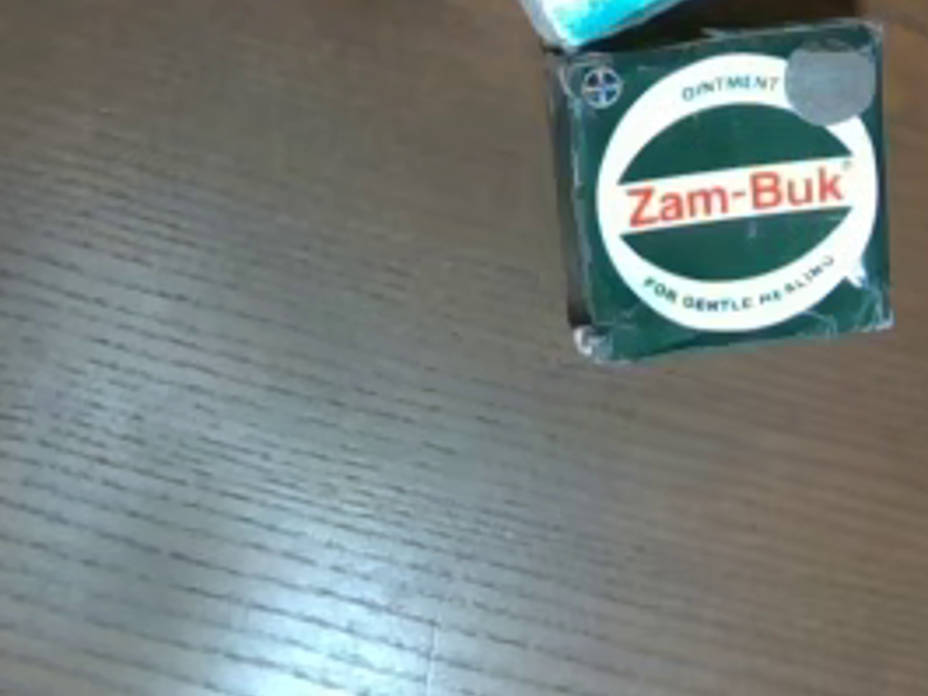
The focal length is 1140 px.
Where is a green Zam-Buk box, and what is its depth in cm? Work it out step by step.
Position in the image: (719, 138)
Edge pixels: (565, 206), (883, 177)
Size in the image = √((883 − 565)² + (206 − 177)²) = 319 px
Real size ≈ 6.3 cm
Depth = focal length × real size / size in the image = 1140 × 6.3 / 319 = 22.5 cm
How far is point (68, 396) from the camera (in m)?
0.252
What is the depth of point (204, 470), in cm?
25.7
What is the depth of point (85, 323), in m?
0.249
